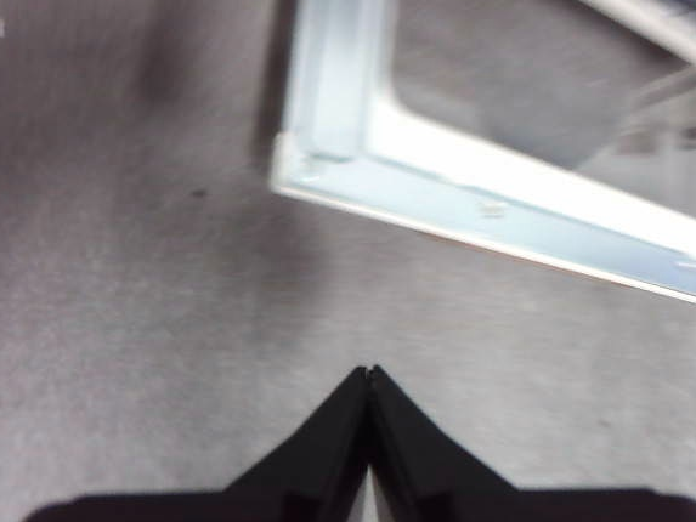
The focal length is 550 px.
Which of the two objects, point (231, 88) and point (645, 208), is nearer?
point (231, 88)

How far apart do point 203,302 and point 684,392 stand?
287mm

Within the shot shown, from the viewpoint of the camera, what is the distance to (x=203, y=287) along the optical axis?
8.07 inches

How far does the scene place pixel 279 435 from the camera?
212mm

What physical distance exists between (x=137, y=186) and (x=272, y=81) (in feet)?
0.22

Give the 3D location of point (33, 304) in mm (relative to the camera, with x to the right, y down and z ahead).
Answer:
(-101, 14, 181)

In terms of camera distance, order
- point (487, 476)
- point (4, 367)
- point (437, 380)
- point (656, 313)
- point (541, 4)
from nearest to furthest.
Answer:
point (487, 476) → point (4, 367) → point (437, 380) → point (541, 4) → point (656, 313)

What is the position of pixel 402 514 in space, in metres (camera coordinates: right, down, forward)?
(0.008, 0.038, 0.082)

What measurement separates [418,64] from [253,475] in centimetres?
21.7

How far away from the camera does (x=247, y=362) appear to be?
209 mm

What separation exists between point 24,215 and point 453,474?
164 mm

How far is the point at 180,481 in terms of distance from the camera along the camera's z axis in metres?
0.19

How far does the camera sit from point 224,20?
21.8cm

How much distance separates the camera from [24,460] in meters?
0.17

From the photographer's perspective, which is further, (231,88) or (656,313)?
(656,313)

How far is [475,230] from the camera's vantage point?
0.675 feet

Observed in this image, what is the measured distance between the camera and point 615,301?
30.2 cm

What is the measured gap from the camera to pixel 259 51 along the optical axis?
223mm

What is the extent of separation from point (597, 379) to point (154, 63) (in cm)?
25.9

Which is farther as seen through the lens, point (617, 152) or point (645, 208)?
point (617, 152)

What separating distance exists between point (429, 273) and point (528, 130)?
0.10 m

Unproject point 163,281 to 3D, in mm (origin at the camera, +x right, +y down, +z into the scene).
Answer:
(-66, 7, 199)

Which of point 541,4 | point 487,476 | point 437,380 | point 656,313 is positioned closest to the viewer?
point 487,476
